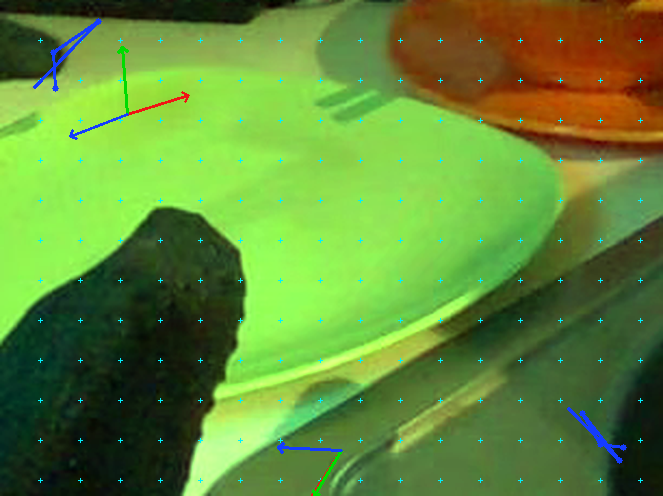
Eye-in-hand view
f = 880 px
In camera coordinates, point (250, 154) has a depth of 353 millimetres.
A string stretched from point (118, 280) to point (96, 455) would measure 18 millimetres.
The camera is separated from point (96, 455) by 71 millimetres.
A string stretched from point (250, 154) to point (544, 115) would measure 120 millimetres.
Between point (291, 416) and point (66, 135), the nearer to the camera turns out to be point (291, 416).
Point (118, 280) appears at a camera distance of 82 millimetres.
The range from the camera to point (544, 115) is 341 millimetres.
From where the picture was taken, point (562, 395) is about 216 millimetres away.
